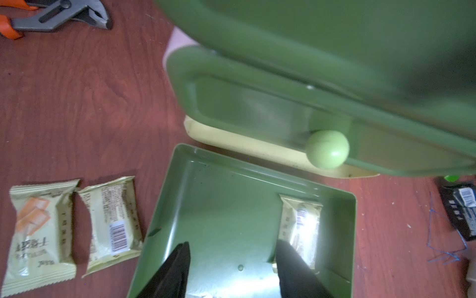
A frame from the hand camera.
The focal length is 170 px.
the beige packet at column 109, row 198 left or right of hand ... Left
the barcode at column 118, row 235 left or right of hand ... Left
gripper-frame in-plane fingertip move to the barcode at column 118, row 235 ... 11.6 cm left, 5.6 cm down
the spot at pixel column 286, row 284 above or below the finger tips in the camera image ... Below
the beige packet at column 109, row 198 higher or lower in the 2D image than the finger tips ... Higher
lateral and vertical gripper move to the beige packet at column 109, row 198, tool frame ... 12.8 cm left, 2.9 cm down
